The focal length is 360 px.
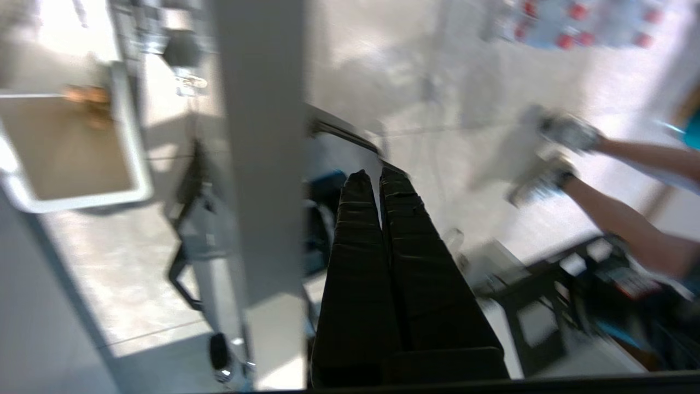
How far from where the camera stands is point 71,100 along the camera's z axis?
2.192 ft

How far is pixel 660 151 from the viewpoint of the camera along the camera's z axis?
982 millimetres

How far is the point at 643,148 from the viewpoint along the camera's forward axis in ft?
3.353

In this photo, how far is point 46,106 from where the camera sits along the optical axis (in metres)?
0.648

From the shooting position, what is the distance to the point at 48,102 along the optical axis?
654 millimetres

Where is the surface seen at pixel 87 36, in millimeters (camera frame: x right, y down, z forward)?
(-470, -298, 655)

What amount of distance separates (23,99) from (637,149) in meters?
1.493

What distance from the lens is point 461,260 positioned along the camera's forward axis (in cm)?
150.8

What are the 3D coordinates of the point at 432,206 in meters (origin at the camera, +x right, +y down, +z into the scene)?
(0.318, 0.024, 1.296)

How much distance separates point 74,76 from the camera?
67.5 centimetres

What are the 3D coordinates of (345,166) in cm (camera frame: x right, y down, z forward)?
(0.2, -7.2, 75.6)

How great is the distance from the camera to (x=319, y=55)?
2.786ft

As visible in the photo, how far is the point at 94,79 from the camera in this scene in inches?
27.13
